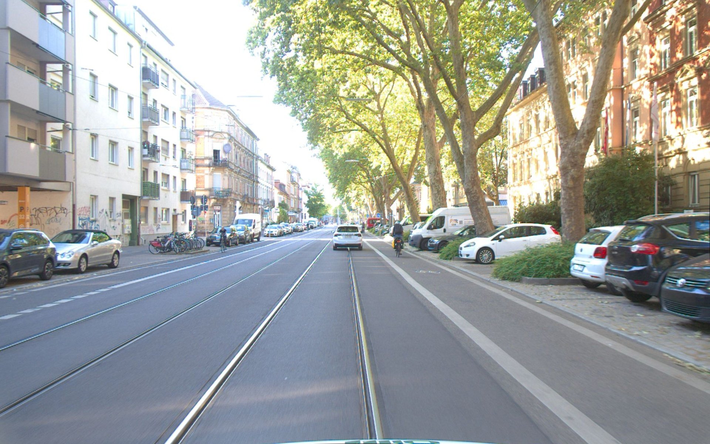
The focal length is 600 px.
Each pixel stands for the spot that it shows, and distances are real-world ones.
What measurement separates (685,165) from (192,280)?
2490 cm

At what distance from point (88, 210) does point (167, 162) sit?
648 inches

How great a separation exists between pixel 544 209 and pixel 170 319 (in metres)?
37.0

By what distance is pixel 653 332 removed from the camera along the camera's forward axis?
882 centimetres

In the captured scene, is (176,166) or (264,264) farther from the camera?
(176,166)

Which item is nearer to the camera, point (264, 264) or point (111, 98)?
point (264, 264)

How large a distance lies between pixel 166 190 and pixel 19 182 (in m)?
22.7

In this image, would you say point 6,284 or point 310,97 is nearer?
point 6,284

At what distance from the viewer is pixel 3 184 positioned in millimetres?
26127

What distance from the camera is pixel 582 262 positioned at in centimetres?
1358

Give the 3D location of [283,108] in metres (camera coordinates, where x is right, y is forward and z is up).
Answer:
(-5.94, 45.95, 8.02)

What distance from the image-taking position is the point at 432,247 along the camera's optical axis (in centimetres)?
3256

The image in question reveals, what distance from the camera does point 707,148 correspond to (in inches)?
1093

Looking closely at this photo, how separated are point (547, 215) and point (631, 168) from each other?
50.6 feet

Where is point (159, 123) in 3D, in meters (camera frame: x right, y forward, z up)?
(-15.43, 45.65, 6.88)

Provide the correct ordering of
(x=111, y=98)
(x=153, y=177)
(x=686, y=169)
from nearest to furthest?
1. (x=686, y=169)
2. (x=111, y=98)
3. (x=153, y=177)

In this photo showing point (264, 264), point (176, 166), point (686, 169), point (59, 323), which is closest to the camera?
point (59, 323)

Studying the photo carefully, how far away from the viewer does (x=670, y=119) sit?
1235 inches

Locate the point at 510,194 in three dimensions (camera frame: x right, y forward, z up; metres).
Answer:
(15.48, 61.63, 2.38)

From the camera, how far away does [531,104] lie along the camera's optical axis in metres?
54.7

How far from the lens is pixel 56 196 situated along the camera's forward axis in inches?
1284

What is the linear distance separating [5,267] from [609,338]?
48.1 ft

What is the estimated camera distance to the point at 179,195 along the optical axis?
54.1 meters
